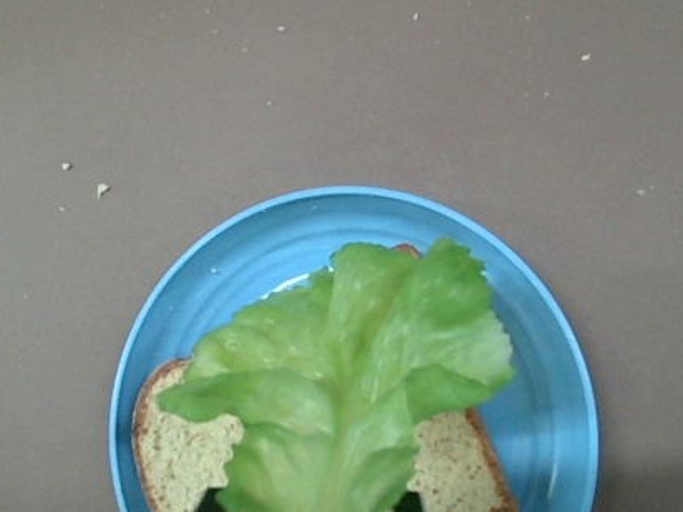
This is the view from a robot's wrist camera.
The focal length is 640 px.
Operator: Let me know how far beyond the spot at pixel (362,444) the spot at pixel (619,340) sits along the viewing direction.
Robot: Approx. 11.7 centimetres.
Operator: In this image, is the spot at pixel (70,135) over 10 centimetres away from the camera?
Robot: Yes.
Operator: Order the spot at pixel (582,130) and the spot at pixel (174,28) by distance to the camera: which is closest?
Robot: The spot at pixel (582,130).
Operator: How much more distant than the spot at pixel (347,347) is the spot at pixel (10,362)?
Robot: Approx. 16.8 centimetres.
